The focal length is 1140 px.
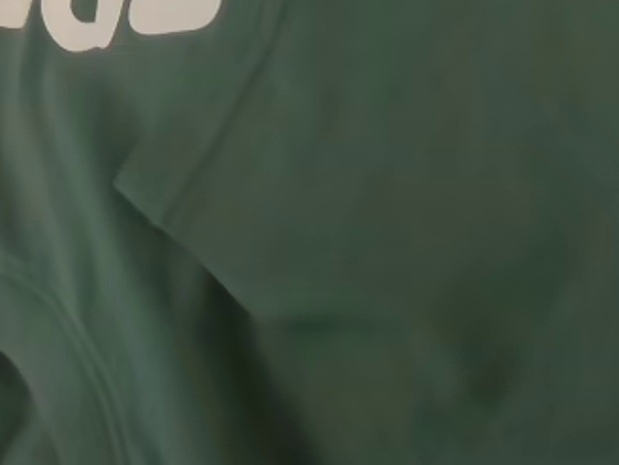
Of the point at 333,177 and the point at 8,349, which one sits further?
the point at 8,349

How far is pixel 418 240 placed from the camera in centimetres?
23.6

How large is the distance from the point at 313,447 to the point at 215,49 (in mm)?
102

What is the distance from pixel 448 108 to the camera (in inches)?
9.28

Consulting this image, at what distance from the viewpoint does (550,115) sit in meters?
0.221

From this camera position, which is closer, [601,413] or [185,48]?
[601,413]

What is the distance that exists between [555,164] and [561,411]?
0.153ft

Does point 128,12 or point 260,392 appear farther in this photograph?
point 128,12

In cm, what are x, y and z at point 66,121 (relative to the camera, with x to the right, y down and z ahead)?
(-6.8, -3.1, 32.1)

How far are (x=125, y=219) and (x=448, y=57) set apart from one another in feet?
0.329

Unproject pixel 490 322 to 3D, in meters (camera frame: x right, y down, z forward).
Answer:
(0.036, 0.018, 0.224)

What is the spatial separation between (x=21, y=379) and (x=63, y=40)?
9.7 cm

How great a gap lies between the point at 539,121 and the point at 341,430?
7.7cm

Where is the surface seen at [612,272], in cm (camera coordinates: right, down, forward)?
(5.5, 0.7, 20.9)

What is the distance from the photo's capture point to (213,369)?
10.47 inches

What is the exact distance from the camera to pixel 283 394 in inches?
10.02

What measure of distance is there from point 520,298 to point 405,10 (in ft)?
0.222

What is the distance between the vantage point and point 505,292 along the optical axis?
22.3 cm

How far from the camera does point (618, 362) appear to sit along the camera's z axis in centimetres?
20.6

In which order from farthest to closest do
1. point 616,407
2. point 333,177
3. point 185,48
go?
point 185,48 → point 333,177 → point 616,407

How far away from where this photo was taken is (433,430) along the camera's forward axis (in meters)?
0.229

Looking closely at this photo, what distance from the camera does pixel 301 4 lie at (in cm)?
26.5

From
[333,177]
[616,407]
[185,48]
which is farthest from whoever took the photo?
[185,48]
